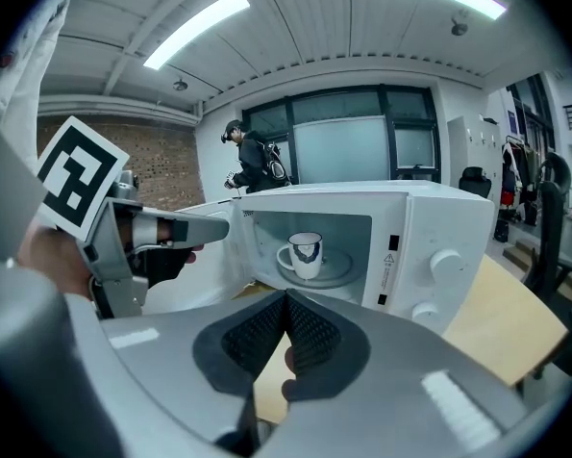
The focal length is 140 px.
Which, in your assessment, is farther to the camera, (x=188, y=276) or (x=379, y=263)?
(x=188, y=276)

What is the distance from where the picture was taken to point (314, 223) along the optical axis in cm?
53.3

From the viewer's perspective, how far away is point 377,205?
6.58 inches

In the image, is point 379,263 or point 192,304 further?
point 192,304

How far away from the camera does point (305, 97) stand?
6.580 feet

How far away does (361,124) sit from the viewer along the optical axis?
185.8 cm

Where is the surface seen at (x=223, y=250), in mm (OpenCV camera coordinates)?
(-147, 52, 326)

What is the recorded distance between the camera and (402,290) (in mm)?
150

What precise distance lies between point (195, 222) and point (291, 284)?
27.4 centimetres

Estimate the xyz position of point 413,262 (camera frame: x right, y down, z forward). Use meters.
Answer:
(0.146, 0.040, 0.133)

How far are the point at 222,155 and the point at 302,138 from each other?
1.605m

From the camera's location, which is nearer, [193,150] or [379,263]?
[379,263]

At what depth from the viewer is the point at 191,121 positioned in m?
2.257

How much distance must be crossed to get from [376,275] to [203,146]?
3.659m

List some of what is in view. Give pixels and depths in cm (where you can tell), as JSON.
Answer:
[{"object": "glass turntable", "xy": [343, 268]}, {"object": "cup", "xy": [305, 252], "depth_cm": 30.1}]

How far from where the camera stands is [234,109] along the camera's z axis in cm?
220.4

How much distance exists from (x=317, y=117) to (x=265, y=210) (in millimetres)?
2643

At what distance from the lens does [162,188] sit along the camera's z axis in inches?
85.01
